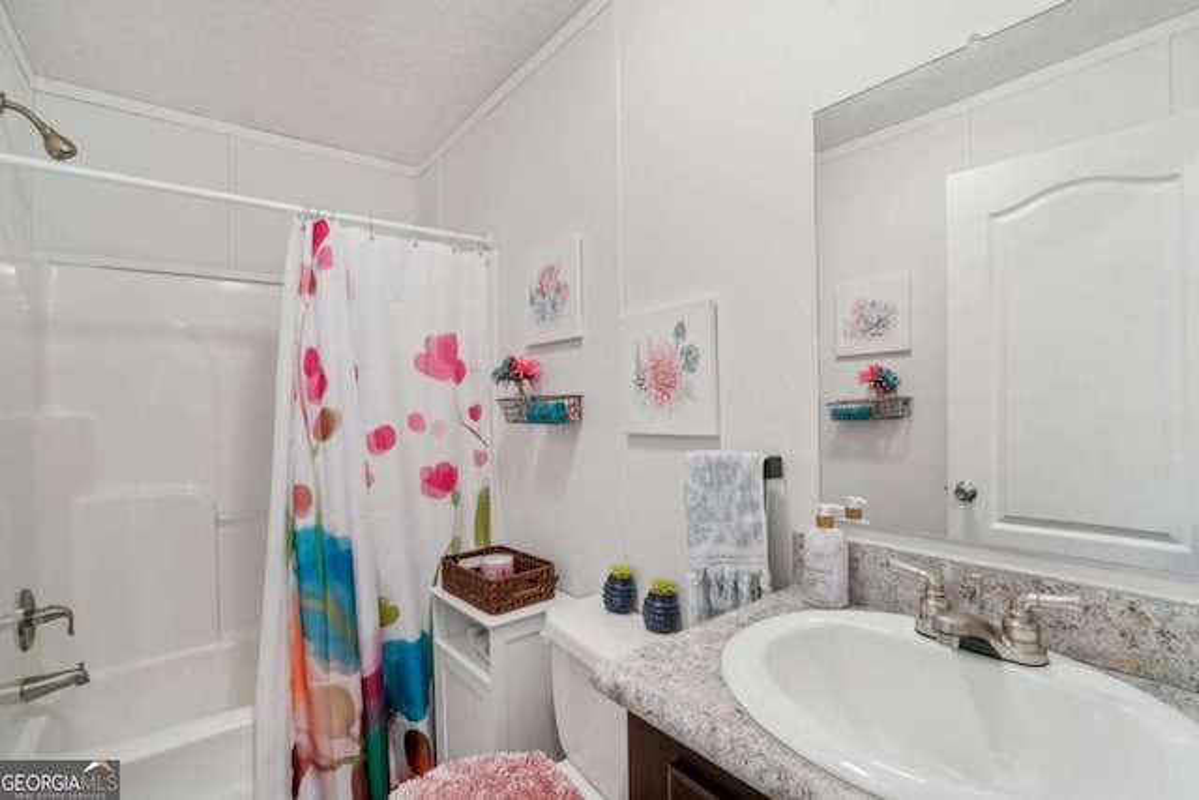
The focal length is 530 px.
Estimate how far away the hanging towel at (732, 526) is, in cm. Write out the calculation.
Endpoints: (724, 449), (726, 612)
Actual size ~ 34.1 cm
Size in pixels = sqrt((726 - 724)**2 + (612 - 449)**2) = 163 px
Depth = focal length * actual size / size in pixels = 530 * 34.1 / 163 = 110.9 cm
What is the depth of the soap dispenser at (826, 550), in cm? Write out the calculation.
Endpoints: (826, 504), (825, 608)
Actual size ~ 18.5 cm
Size in pixels = sqrt((826 - 825)**2 + (608 - 504)**2) = 104 px
Depth = focal length * actual size / size in pixels = 530 * 18.5 / 104 = 94.3 cm
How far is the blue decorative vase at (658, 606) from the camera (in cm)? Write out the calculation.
Endpoints: (660, 578), (660, 634)
Actual size ~ 13.3 cm
Size in pixels = 634 - 578 = 56 px
Depth = focal length * actual size / size in pixels = 530 * 13.3 / 56 = 125.9 cm
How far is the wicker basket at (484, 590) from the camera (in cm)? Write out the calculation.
Endpoints: (443, 589), (555, 566)
Actual size ~ 33.3 cm
Size in pixels = sqrt((555 - 443)**2 + (589 - 566)**2) = 114 px
Depth = focal length * actual size / size in pixels = 530 * 33.3 / 114 = 154.8 cm
